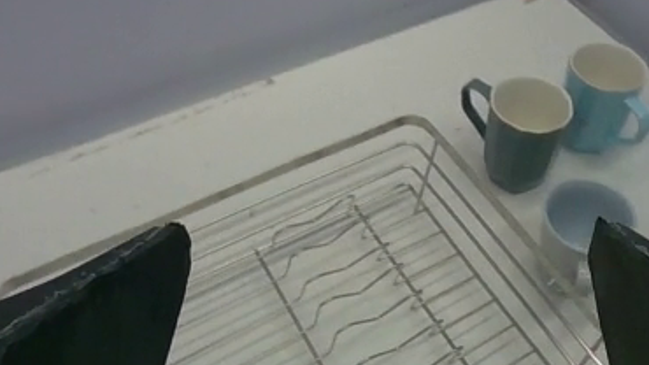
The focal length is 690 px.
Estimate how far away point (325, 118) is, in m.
0.813
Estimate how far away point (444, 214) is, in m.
0.729
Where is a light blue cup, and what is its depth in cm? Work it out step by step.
Position in the image: (607, 76)
Opposite edges: (608, 44), (608, 148)
Size in the image = 148 - 44 = 104 px
Real size ~ 11.7 cm
Distance from the camera = focal length * real size / size in the image = 690 * 11.7 / 104 = 77.6 cm
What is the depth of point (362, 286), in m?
0.664
